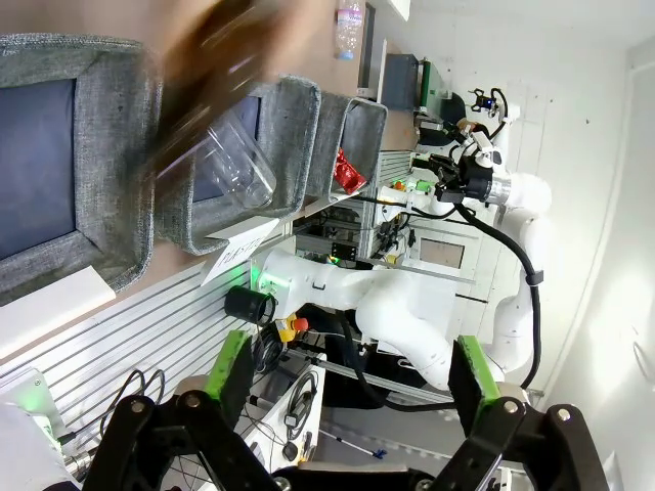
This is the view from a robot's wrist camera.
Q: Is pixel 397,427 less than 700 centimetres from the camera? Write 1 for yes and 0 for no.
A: 1
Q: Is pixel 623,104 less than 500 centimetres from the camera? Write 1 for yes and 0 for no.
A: 1
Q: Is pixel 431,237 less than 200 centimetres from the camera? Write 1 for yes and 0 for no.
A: 0
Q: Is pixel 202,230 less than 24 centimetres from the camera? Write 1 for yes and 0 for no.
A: 0
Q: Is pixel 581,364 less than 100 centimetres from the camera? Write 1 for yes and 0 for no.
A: 0
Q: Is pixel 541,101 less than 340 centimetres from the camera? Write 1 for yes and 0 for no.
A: 1
